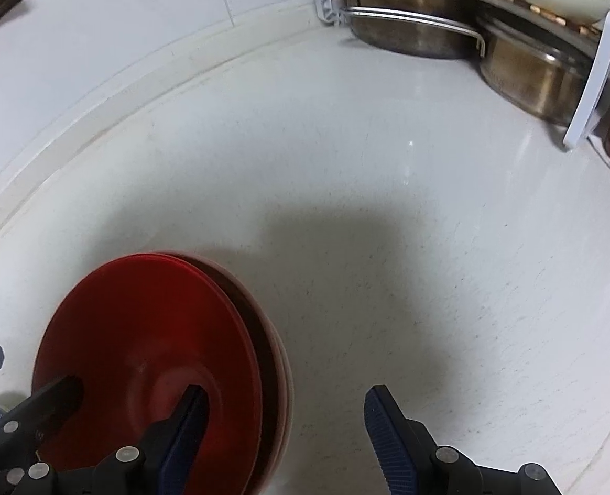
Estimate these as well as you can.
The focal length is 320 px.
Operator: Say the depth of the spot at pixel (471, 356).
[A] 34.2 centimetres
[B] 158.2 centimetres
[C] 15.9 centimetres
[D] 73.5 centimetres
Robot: [C] 15.9 centimetres
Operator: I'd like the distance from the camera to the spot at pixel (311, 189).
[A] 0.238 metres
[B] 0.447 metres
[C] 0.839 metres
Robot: [A] 0.238 metres
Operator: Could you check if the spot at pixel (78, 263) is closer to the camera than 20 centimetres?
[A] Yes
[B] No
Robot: [B] No
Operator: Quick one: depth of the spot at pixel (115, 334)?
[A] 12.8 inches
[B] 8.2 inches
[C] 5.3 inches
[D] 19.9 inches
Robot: [C] 5.3 inches
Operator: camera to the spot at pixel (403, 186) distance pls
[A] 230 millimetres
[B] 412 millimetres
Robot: [A] 230 millimetres
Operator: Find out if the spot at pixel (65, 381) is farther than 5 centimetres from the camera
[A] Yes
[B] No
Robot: [A] Yes
